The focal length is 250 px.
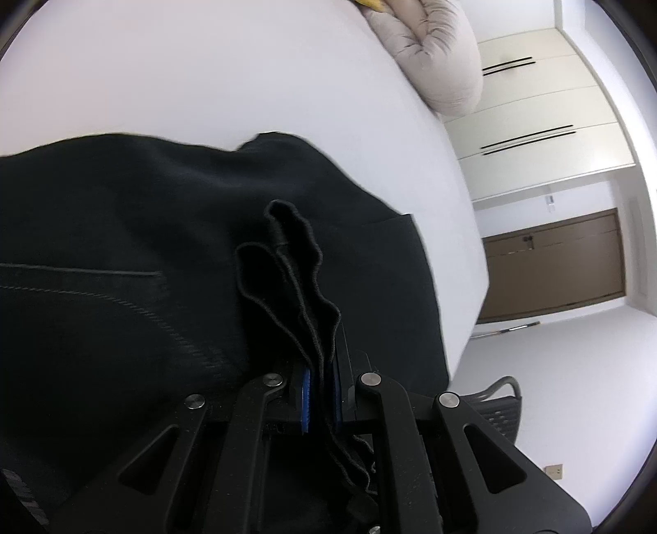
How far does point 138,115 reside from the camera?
4.72 inches

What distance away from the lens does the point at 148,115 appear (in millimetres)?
126

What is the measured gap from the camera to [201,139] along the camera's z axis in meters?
0.158

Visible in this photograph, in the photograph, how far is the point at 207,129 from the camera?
16.5cm

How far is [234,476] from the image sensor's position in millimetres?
39
